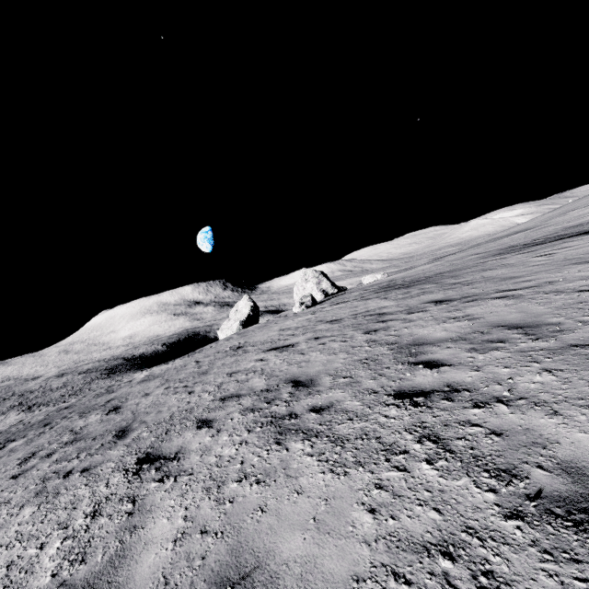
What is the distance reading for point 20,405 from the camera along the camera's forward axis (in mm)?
78125

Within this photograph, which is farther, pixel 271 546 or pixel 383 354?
pixel 383 354

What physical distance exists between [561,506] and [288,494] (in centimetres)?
218

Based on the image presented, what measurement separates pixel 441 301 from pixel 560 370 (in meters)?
5.78

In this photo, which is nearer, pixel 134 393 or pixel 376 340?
pixel 376 340

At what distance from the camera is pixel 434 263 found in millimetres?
28156

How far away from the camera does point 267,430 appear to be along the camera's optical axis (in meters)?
4.34

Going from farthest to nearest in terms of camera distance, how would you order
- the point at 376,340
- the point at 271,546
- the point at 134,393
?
the point at 134,393
the point at 376,340
the point at 271,546

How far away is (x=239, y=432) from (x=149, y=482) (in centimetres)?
132

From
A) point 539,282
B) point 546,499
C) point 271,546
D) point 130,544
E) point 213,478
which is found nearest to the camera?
point 546,499

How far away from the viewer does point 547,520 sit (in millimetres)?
2004

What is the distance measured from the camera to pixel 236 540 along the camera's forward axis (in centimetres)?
259

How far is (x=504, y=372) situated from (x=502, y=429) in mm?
1263

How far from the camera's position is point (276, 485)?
3119 mm

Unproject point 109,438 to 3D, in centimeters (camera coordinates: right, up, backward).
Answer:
(-400, -311, -635)

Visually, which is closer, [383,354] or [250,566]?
[250,566]

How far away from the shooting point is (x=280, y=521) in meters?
2.65

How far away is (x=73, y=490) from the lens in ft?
14.6

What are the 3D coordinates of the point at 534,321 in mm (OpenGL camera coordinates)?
(4318, -489, -5305)

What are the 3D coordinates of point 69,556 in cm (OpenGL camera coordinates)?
(-234, -273, -307)

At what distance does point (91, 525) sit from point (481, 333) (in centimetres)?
656

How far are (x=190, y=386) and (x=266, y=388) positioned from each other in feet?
11.9

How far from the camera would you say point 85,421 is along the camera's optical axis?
8820 mm
